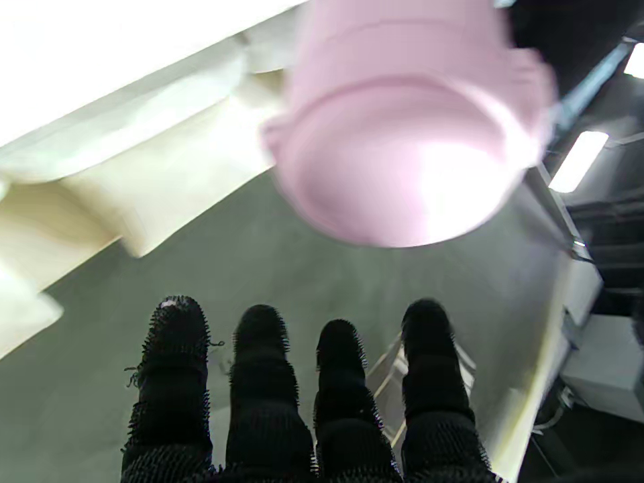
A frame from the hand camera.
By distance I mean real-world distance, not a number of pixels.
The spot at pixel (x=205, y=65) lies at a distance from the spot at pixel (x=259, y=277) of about 0.379 metres.
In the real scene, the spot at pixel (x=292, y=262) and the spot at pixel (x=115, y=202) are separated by 0.308 metres, point to point.
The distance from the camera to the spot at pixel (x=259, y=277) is 0.680 metres.
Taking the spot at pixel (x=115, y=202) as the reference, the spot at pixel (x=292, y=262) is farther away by 0.149 metres.
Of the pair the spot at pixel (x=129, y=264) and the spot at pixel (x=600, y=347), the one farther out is the spot at pixel (x=600, y=347).
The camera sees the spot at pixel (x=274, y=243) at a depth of 0.711 metres.
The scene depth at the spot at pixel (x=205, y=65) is 0.646 metres.
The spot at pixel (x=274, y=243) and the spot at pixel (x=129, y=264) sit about 0.244 metres from each other.
